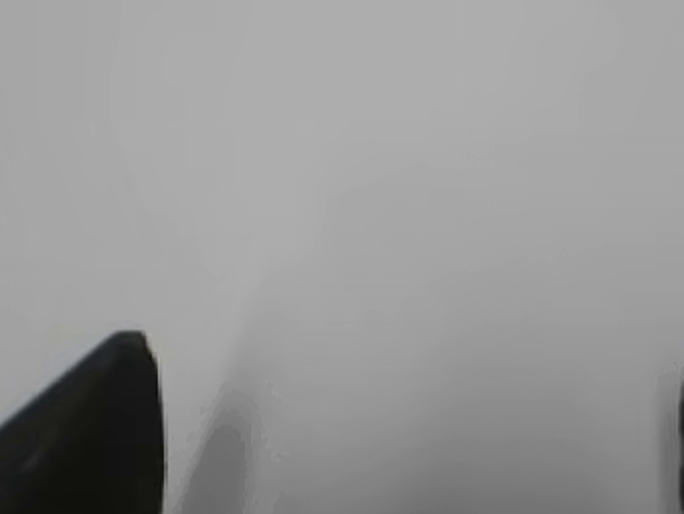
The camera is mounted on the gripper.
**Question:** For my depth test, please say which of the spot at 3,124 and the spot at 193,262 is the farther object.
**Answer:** spot at 3,124

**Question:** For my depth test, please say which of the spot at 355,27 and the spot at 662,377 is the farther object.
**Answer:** spot at 355,27

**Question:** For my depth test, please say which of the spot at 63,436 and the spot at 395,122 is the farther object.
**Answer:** spot at 395,122

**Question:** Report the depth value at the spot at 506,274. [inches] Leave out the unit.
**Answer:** 6.9

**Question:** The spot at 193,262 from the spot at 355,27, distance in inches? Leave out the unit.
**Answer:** 3.1

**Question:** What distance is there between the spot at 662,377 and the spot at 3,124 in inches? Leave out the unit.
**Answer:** 5.7

